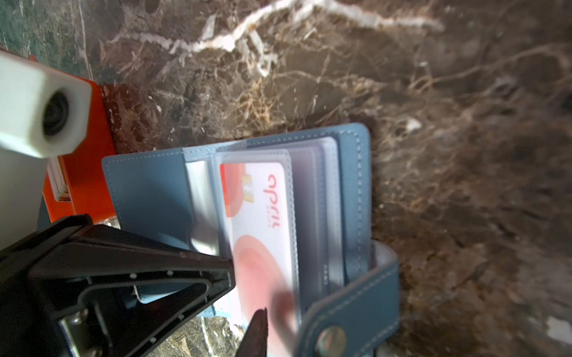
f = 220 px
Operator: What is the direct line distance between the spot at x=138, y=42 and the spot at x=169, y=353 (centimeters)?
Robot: ~25.0 centimeters
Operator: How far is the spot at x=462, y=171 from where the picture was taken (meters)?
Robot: ~0.070 meters
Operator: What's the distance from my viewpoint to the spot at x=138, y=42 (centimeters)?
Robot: ~16.1 centimeters
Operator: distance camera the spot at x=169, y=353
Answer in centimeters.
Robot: ~20.3 centimeters
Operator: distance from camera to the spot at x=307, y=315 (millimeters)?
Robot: ~61 millimeters
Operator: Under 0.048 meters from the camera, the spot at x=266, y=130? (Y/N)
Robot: N
